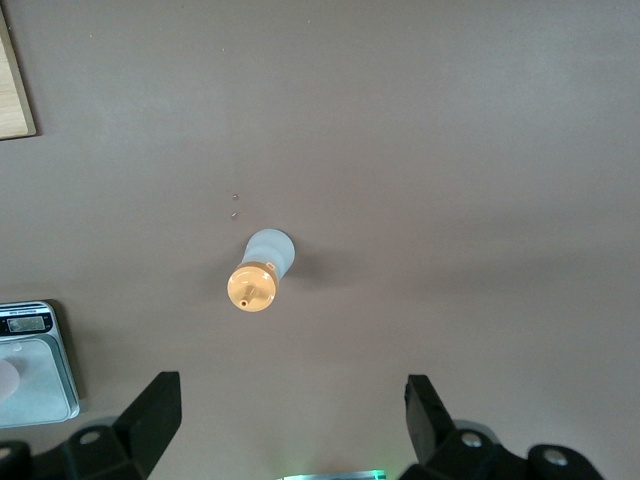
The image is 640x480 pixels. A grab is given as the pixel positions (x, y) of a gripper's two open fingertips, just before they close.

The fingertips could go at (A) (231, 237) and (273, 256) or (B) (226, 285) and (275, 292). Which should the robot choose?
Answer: B

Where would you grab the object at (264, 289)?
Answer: [[225, 290], [270, 308]]

